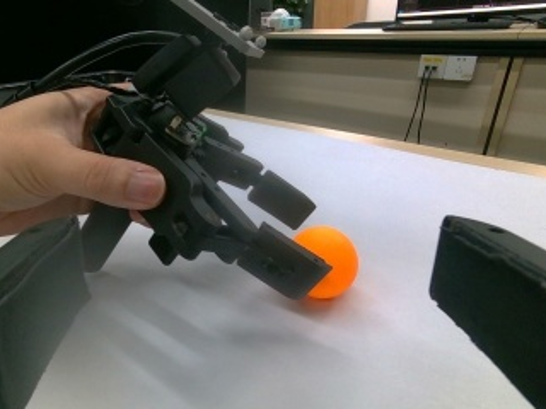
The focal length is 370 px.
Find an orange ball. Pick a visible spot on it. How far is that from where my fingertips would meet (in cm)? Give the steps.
Where the fingertips would meet: pixel (251, 232), depth ≈ 11.2 cm
Orange ball: pixel (319, 239), depth ≈ 19.7 cm
Ahead = object depth - fingertip depth = 19.7 - 11.2 = 8.5 cm
Right of the fingertips ≈ 4.3 cm
Down from the fingertips ≈ 1.0 cm
Straight-line distance = √(ahead² + right² + down²) = √(8.5² + 4.3² + 1.0²) = 9.6 cm
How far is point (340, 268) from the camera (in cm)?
19.0
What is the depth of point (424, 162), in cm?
38.4
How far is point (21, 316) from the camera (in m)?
0.065
